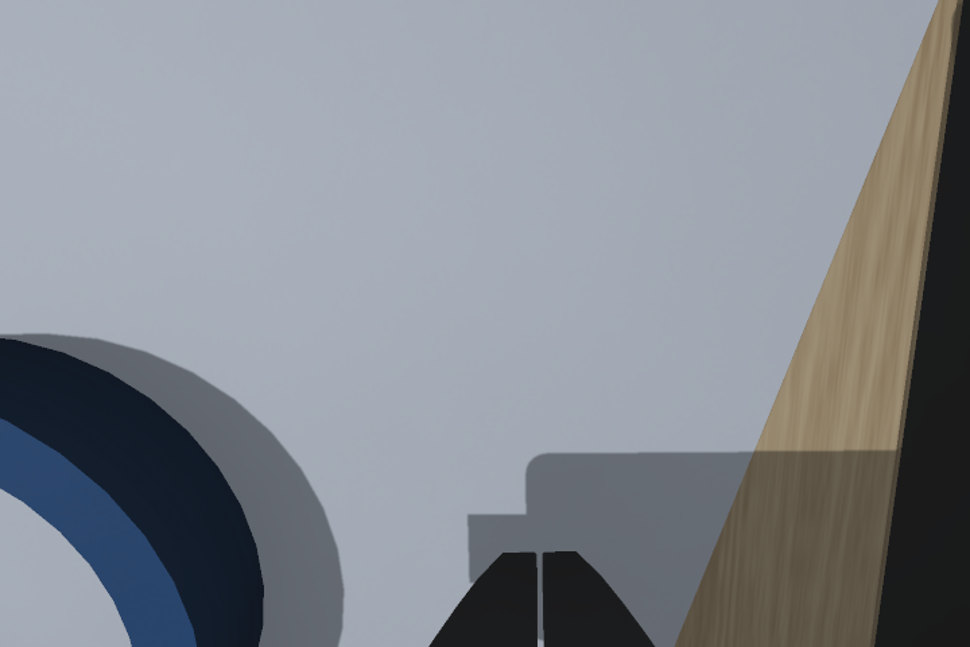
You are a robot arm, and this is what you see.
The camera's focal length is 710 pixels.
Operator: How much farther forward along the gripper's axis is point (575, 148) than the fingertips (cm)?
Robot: 1.1cm
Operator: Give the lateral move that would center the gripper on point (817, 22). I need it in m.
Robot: 0.044m to the right
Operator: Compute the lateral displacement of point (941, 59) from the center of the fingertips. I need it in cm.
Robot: 6.4cm to the right
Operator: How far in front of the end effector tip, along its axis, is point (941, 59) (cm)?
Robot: 1.0cm
